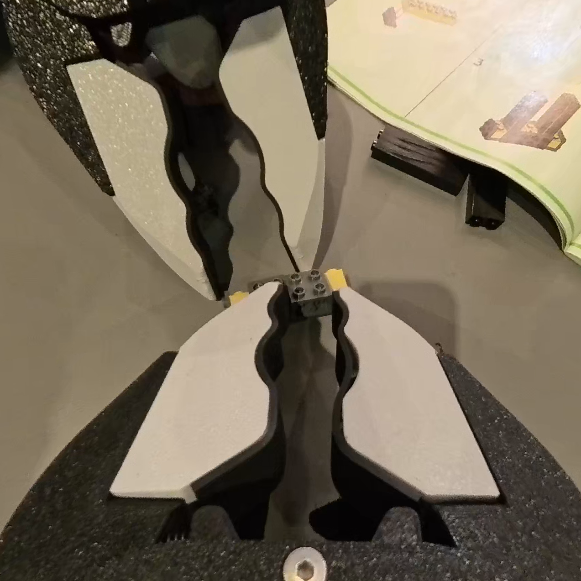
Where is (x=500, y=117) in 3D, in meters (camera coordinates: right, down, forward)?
(0.108, -0.087, 0.189)

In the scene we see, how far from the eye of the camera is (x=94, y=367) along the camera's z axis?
0.532ft

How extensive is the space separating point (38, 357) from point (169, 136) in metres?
0.110

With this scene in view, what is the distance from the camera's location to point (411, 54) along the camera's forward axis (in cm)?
21.9

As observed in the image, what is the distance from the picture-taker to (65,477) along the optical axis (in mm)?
64

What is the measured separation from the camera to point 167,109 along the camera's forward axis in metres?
0.133

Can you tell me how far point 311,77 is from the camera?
0.131m

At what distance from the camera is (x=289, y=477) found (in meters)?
0.144

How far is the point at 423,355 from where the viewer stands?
0.298 ft

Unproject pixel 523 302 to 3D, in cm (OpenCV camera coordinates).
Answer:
(11.1, 0.7, 16.7)

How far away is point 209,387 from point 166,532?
0.101 ft

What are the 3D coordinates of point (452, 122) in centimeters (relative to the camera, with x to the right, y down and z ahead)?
(8.5, -8.6, 19.4)

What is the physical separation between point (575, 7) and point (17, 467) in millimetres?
371

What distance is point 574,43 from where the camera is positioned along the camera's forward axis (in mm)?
206

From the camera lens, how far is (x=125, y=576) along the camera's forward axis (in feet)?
0.155
